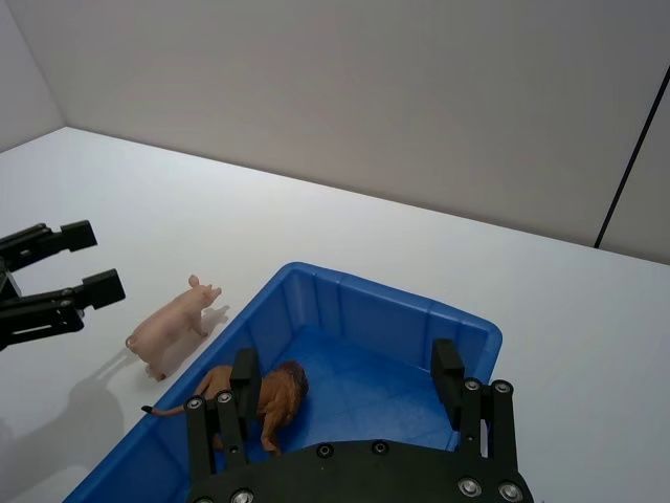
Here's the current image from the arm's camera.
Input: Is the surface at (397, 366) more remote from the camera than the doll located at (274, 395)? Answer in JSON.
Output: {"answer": true}
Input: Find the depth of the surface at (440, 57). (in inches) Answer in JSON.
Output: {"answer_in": 16.6}
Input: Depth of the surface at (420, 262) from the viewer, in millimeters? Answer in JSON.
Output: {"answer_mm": 447}
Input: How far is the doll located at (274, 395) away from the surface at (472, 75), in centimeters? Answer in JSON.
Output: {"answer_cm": 35.6}
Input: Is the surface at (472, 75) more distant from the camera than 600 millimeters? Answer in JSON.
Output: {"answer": false}
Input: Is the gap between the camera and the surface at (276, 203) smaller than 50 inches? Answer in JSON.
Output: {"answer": true}
